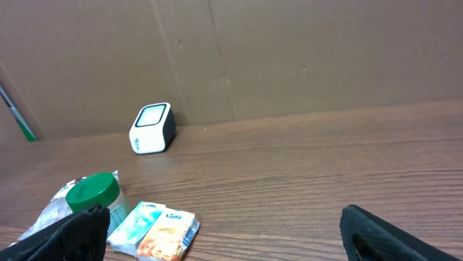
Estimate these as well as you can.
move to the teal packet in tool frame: left: 138 millimeters / down: 188 millimeters / forward: 148 millimeters
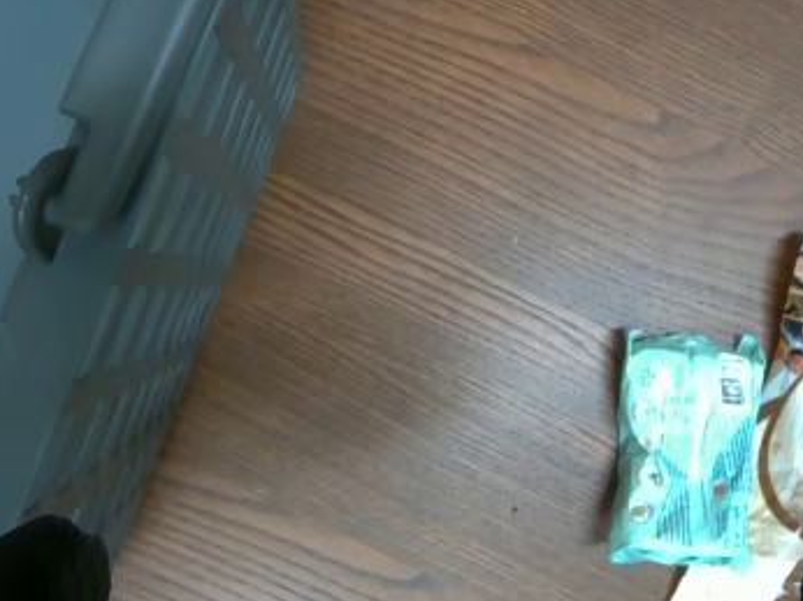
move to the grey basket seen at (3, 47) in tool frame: left: 226 millimeters / up: 19 millimeters / forward: 328 millimeters
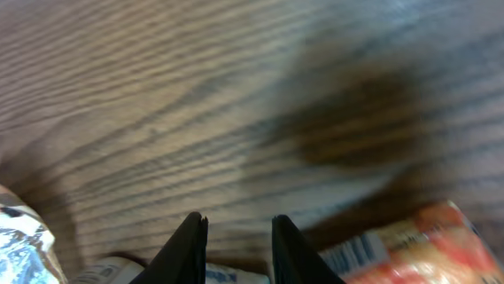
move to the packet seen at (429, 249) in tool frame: right: 64 millimeters / down: 10 millimeters / forward: 0 millimeters
